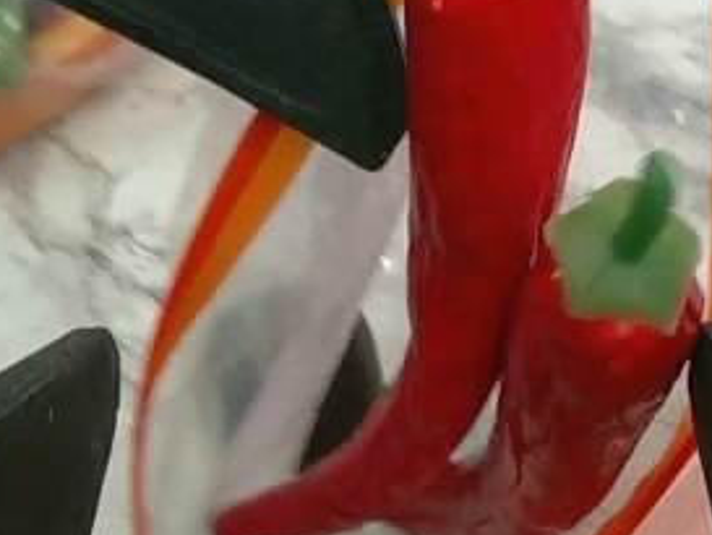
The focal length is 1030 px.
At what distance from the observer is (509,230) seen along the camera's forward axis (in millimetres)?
140

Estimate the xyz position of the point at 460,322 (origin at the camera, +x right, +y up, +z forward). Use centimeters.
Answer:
(1.6, -0.8, 15.1)

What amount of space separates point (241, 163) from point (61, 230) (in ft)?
0.943

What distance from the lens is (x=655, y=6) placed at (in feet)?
1.542

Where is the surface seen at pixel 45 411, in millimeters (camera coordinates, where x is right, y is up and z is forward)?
(-36, -17, 124)

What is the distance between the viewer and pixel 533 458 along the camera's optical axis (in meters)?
0.150

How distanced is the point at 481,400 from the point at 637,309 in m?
0.042

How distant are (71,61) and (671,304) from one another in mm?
356

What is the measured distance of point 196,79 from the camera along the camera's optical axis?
46.5 cm

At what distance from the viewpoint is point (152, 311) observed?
1.337 feet

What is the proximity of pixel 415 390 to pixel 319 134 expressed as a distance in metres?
0.043

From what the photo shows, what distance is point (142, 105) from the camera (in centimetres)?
46.0

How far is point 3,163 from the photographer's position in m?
0.449

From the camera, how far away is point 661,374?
13.0 centimetres

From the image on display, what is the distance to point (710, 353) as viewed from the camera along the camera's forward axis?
0.441 feet

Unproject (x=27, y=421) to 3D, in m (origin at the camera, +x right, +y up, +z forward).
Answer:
(-0.036, -0.017, 0.119)
